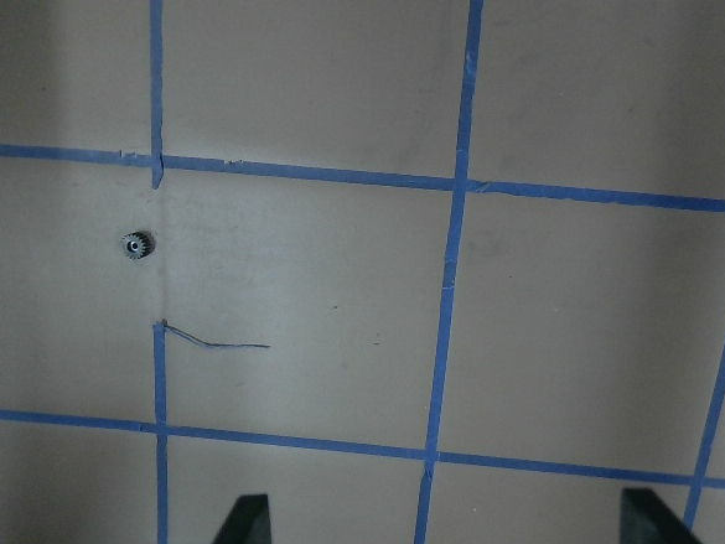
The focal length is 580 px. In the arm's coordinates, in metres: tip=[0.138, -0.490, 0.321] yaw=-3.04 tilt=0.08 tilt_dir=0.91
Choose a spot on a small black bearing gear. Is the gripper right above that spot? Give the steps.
Small black bearing gear: at (139, 242)
Going straight down, the gripper lands at: (434, 301)
Error right in the picture ≈ -0.245 m
Error up in the picture ≈ 0.054 m
Picture right, in the arm's axes = (cos(yaw), sin(yaw)) = (cos(-3.04), sin(-3.04)) = (-0.995, -0.101)
Picture up, in the arm's axes = (-sin(yaw), cos(yaw)) = (0.101, -0.995)
Move = error right * picture right + error up * picture up = -0.245 * (-0.995, -0.101) + 0.054 * (0.101, -0.995) = (0.249, -0.029) m
Goal = tip + move = (0.138, -0.490) + (0.249, -0.029) = (0.387, -0.519) m
Distance to move = sqrt(0.249^2 + (-0.029)^2) = 0.251 m
Lined up (within 0.02 m)? 0.251 >= 0.02, so no
